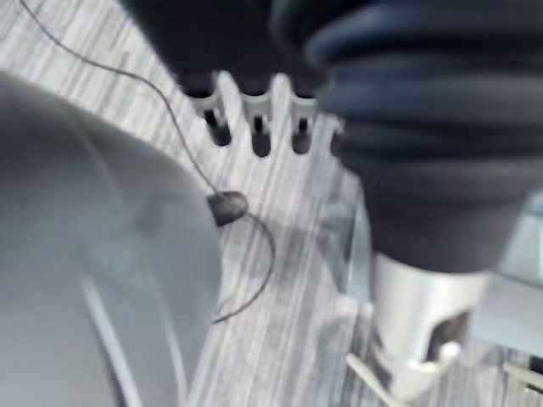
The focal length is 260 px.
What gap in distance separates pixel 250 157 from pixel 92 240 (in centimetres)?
50.5

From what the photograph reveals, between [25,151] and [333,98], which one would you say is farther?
[25,151]

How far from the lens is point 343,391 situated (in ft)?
1.725

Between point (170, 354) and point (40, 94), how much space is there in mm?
124

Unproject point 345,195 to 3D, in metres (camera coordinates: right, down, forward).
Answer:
(0.161, -0.033, 0.606)

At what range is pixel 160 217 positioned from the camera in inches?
5.02

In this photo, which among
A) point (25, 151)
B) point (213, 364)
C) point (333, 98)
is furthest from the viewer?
point (213, 364)

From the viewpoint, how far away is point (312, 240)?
0.570 m

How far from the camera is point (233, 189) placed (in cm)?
55.6

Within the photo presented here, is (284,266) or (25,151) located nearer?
(25,151)

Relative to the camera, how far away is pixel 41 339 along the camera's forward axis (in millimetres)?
65

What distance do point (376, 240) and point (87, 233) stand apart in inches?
3.72

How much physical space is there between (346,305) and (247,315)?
21.7 centimetres

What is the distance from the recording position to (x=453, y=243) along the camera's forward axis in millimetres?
64

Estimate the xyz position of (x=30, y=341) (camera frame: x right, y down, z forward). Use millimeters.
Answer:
(-62, 33, 63)

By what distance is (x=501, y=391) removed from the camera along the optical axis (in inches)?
23.54

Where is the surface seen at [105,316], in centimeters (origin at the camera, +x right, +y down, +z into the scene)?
(-5.6, 3.5, 8.2)

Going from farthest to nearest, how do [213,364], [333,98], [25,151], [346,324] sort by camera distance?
[346,324]
[213,364]
[25,151]
[333,98]

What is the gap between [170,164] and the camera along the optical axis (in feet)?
0.585

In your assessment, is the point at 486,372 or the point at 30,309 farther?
the point at 486,372

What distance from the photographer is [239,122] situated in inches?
23.05

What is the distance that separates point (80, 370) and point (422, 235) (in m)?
0.102
